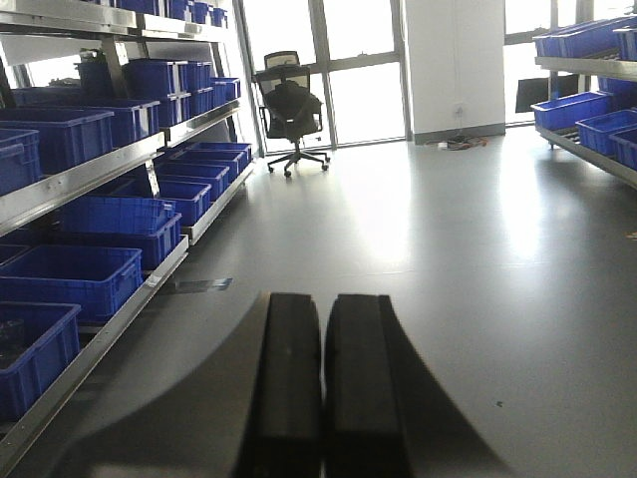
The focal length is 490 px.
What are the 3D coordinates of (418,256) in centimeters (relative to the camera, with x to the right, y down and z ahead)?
(49.7, 8.9, 246.4)

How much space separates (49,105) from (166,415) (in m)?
2.427

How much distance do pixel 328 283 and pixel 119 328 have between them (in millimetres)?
930

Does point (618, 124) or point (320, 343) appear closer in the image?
point (320, 343)

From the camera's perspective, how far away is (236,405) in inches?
3.02

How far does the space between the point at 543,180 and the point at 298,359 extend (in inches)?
144.10

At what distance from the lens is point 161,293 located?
2457 mm

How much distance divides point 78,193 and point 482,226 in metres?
2.051

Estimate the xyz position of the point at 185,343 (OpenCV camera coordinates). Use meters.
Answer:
(-0.528, 0.417, 1.976)

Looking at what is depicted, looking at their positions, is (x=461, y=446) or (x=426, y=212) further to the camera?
(x=426, y=212)

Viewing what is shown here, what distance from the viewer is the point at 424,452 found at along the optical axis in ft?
0.230

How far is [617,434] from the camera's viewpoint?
129.4 centimetres

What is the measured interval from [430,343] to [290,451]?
5.790 ft

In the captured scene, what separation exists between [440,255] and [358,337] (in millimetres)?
2423

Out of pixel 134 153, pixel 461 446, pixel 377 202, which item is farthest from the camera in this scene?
pixel 377 202

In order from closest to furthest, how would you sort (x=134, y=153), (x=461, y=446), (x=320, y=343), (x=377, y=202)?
(x=461, y=446) → (x=320, y=343) → (x=134, y=153) → (x=377, y=202)

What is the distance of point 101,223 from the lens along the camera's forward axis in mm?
2128

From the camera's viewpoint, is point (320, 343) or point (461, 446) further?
point (320, 343)

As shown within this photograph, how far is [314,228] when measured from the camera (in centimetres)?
307.5

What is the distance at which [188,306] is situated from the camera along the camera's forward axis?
7.455 feet

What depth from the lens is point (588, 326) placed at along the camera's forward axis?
1743mm

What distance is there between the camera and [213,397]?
79 millimetres

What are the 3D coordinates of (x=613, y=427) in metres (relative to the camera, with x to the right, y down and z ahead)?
(0.764, 0.488, 1.317)
